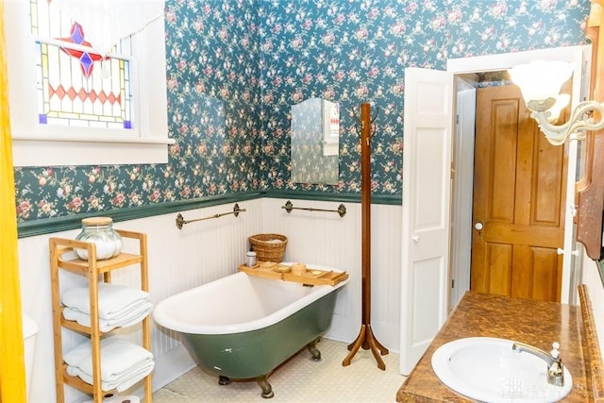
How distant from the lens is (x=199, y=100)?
11.1 ft

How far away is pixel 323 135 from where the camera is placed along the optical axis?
383cm

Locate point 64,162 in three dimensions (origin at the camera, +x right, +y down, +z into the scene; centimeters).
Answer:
(-124, -20, 248)

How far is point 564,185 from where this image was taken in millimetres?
3660

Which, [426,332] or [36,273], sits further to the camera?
[426,332]

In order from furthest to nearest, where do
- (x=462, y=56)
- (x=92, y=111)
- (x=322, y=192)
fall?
1. (x=322, y=192)
2. (x=462, y=56)
3. (x=92, y=111)

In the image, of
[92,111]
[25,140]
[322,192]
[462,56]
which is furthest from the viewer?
[322,192]

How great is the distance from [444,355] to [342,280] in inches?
81.6

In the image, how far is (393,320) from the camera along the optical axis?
371 centimetres

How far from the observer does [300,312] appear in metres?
3.08

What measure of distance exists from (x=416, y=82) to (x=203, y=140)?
1.54 m

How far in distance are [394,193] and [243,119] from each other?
1.35 m

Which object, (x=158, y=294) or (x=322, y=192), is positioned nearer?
(x=158, y=294)

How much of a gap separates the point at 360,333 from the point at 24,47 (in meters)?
2.83

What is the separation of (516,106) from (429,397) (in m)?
3.22

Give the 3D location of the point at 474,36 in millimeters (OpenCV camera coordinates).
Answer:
(1175, -1126, 3232)

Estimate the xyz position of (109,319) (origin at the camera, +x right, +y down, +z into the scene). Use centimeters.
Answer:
(-92, 56, 227)

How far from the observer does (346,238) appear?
3820 mm

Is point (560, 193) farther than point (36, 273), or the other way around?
point (560, 193)

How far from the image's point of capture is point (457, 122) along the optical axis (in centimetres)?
393

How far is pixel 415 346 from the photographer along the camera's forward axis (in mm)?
3350

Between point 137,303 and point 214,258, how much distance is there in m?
1.20

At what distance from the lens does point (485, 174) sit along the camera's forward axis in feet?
13.2
